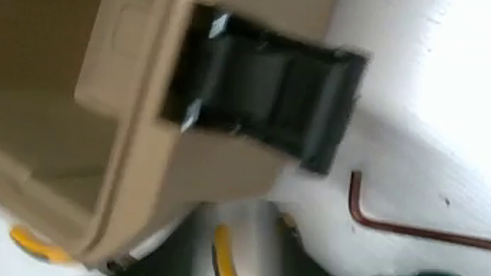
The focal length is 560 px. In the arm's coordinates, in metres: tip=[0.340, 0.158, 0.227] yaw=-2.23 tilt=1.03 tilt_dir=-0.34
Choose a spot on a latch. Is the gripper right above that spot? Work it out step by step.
Latch: at (261, 94)
Where the gripper would land: (415, 198)
Gap right in the image: about -0.026 m
Gap up in the image: about 0.043 m
Image right, in the arm's axes = (cos(yaw), sin(yaw)) = (cos(-2.23), sin(-2.23)) = (-0.612, -0.790)
Image up, in the arm's axes = (-sin(yaw), cos(yaw)) = (0.790, -0.612)
Move = gap right * image right + gap up * image up = -0.026 * (-0.612, -0.790) + 0.043 * (0.790, -0.612) = (0.050, -0.006) m
Target = tip + move = (0.340, 0.158) + (0.050, -0.006) = (0.390, 0.152) m
Distance to move = sqrt(0.050^2 + (-0.006)^2) = 0.050 m
Lined up (within 0.02 m)? 0.050 >= 0.02, so no
